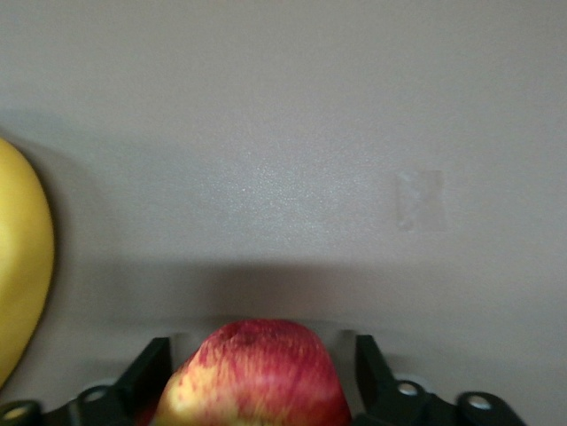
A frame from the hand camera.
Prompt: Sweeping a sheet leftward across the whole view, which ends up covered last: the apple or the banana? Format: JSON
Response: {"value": "the banana"}

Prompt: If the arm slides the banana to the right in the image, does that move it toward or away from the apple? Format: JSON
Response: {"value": "toward"}

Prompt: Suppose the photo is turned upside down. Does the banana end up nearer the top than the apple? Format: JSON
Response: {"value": "no"}

